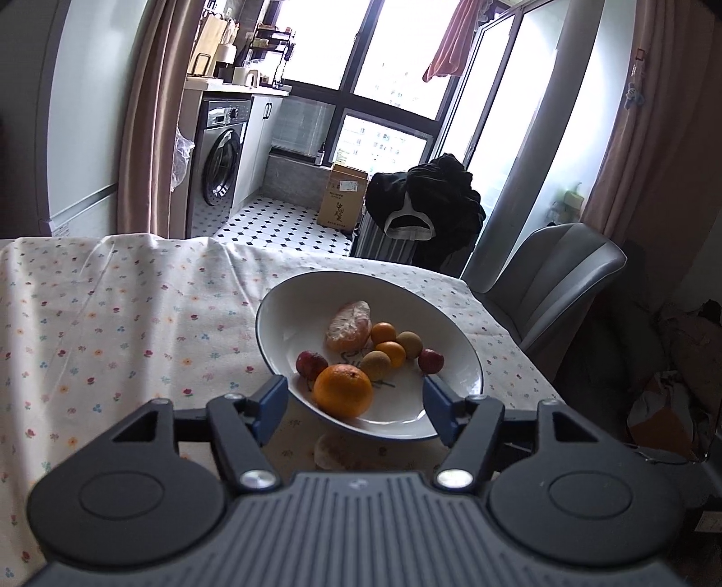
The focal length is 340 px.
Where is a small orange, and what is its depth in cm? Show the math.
Location: (342, 388)
Endpoints: (319, 375), (367, 408)
Apparent size = sqrt((367 - 319)^2 + (408 - 375)^2) = 58 px
Actual size: about 4.2 cm
Depth = focal length * actual size / apparent size = 340 * 4.2 / 58 = 24.6 cm
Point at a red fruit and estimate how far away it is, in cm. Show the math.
Location: (309, 363)
Endpoints: (299, 374), (319, 354)
Apparent size = sqrt((319 - 299)^2 + (374 - 354)^2) = 28 px
Actual size: about 2.2 cm
Depth = focal length * actual size / apparent size = 340 * 2.2 / 28 = 26.7 cm
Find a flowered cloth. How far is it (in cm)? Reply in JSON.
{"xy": [108, 324], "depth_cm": 23.8}
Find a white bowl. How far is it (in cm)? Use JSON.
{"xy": [294, 316], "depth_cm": 30.4}
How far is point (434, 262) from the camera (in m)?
1.223
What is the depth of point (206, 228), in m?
1.721
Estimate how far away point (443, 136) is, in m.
2.290
